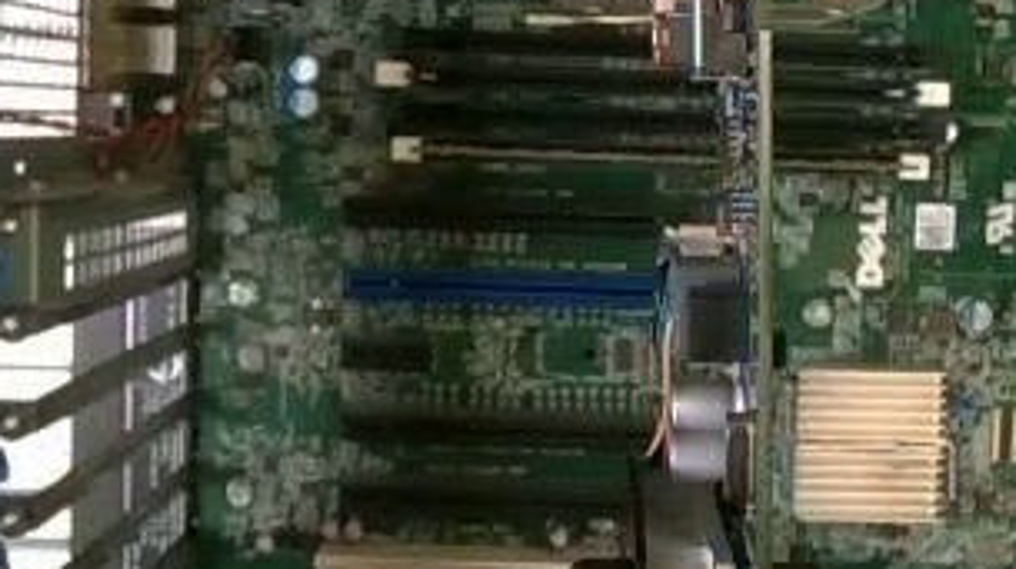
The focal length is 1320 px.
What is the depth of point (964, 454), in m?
0.377
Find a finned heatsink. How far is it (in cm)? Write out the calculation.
Location: (874, 447)
Edges: (794, 447), (951, 447)
Apparent size = 951 - 794 = 157 px
Actual size ≈ 4.4 cm
Depth = focal length · actual size / apparent size = 1320 · 4.4 / 157 = 37.0 cm
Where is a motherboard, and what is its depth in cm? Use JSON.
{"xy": [1001, 54], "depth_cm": 37.0}
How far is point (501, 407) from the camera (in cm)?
37.6
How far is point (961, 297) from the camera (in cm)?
37.4
